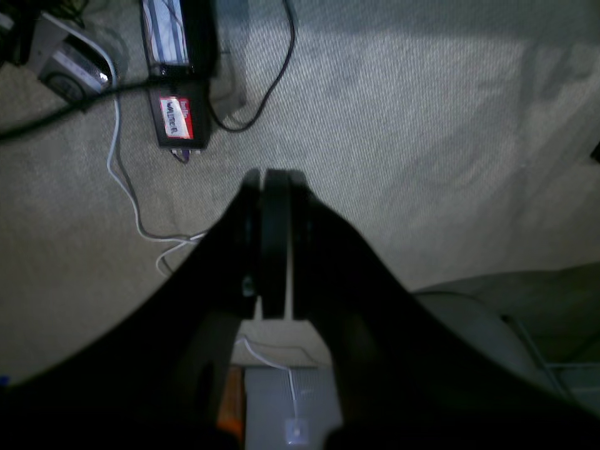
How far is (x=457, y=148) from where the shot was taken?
2.539 ft

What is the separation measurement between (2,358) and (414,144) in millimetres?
1588

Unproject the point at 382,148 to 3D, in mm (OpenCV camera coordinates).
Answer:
(179, -167, 759)

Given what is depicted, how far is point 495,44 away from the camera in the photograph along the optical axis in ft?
2.094

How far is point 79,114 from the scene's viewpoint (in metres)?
0.668

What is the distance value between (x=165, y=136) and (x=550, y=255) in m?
1.084

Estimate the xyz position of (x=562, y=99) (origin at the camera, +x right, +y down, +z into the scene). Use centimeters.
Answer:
(53.0, -25.4, 71.9)

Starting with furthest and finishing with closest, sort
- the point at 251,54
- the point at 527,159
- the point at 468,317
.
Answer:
the point at 468,317 → the point at 527,159 → the point at 251,54

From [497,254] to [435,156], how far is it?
422mm

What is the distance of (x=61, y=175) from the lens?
755 mm

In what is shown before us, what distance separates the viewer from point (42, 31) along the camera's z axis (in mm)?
543

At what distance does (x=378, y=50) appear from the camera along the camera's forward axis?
62.7 cm

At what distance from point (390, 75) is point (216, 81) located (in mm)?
329

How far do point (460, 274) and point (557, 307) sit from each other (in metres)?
0.439

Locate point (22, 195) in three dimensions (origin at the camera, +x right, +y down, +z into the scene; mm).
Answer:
(-668, -71, 783)

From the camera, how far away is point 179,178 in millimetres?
765

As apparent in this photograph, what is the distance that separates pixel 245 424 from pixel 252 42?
4.156 ft

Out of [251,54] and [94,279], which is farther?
[94,279]

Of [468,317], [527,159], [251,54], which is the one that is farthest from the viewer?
[468,317]

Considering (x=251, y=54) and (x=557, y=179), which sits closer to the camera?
(x=251, y=54)

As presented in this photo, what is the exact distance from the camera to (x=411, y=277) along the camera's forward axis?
1046mm

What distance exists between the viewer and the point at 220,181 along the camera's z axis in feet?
2.553
